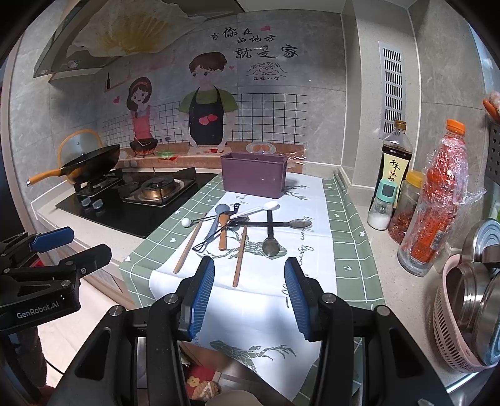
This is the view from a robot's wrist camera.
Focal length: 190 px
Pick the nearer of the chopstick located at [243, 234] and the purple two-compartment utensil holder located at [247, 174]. The chopstick is nearer the lens.
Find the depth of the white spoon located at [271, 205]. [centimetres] Its depth is about 50.2 centimetres.
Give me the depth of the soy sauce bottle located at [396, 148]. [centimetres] Around 34.5 centimetres.
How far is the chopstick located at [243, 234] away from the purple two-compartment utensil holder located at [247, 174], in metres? Around 0.212 metres.
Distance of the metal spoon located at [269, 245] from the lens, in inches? 14.3 inches or so.
